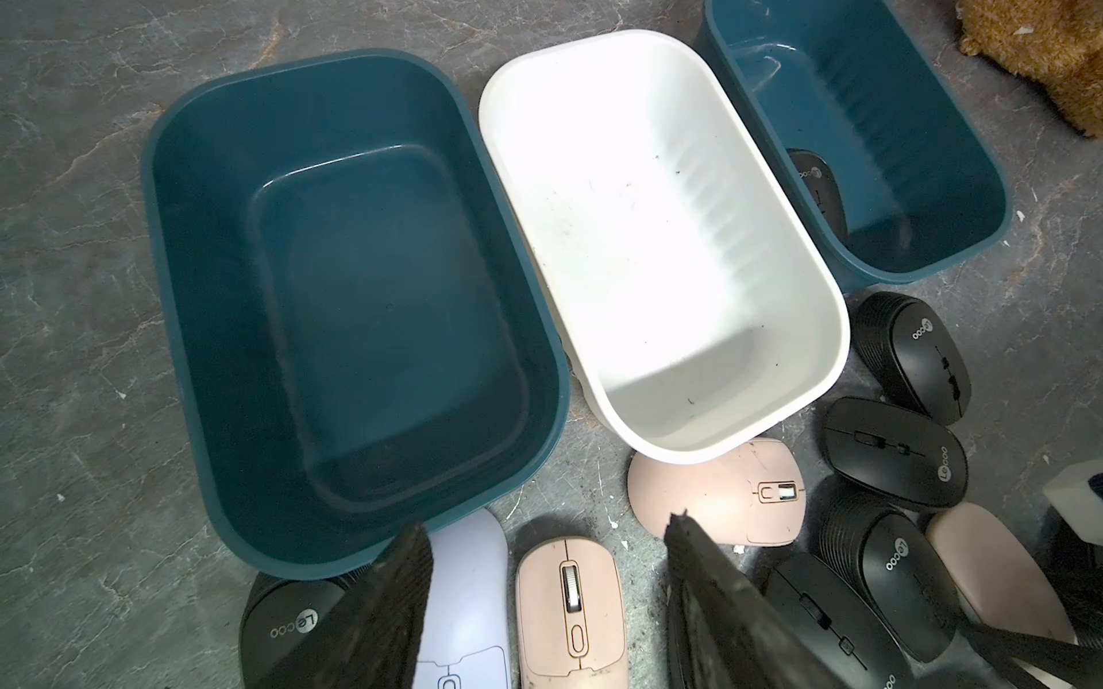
(1) open gripper how much for the black mouse seen at (902, 455)?
Solution: 2.2 inches
(2) Guess how far the black mouse seen at (902, 455) is from the lens.
Solution: 9.9 inches
